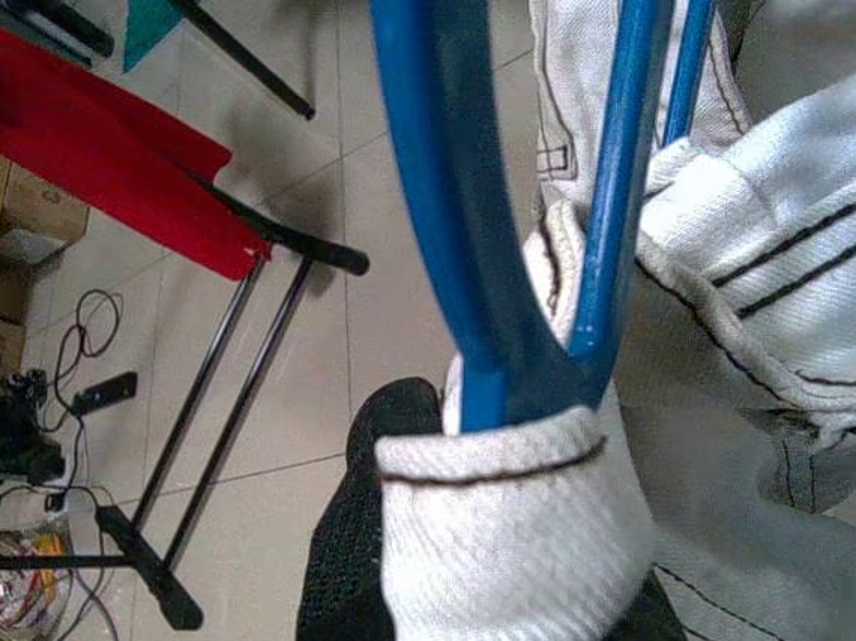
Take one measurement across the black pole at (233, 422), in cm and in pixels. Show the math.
True span ≈ 58.0 cm
Endpoints: (166, 566), (310, 260)
Apparent span = √((310 - 166)² + (566 - 260)²) = 338 px
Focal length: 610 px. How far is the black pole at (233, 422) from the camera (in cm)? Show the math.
Distance from the camera = focal length × true span / apparent span = 610 × 58.0 / 338 = 104.7 cm
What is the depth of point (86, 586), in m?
1.180
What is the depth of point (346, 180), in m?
1.056
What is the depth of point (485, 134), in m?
0.054
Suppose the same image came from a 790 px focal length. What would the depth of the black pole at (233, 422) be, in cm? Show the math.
Distance from the camera = focal length × true span / apparent span = 790 × 58.0 / 338 = 135.6 cm
